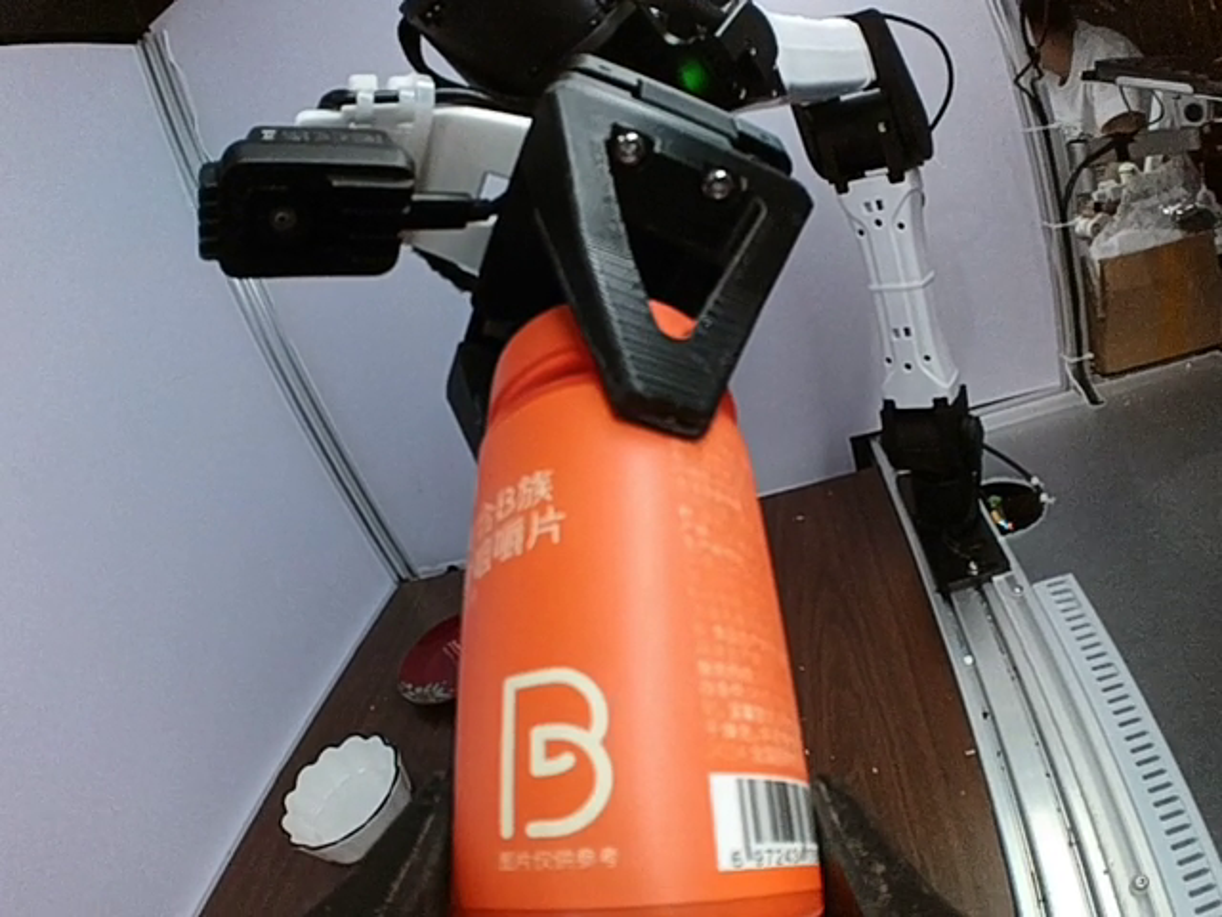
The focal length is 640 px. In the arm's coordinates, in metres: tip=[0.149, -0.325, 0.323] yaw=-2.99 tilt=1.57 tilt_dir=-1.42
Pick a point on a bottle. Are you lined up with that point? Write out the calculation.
Bottle: pixel (631, 772)
Going straight down, the gripper lands at: (635, 812)
Gap right in the image: about 0.011 m
Gap up in the image: about -0.017 m, ignoring height (the point only appears above the landing spot because of the viewpoint)
Image right, in the arm's axes = (cos(yaw), sin(yaw)) = (cos(-2.99), sin(-2.99)) = (-0.989, -0.151)
Image up, in the arm's axes = (-sin(yaw), cos(yaw)) = (0.151, -0.989)
Move = gap right * image right + gap up * image up = 0.011 * (-0.989, -0.151) + (-0.017) * (0.151, -0.989) = (-0.013, 0.015) m
Target = tip + move = (0.149, -0.325) + (-0.013, 0.015) = (0.136, -0.310) m
Length of the move = sqrt((-0.013)^2 + 0.015^2) = 0.01985 m
Lined up (within 0.02 m)? 0.01985 < 0.02, so yes
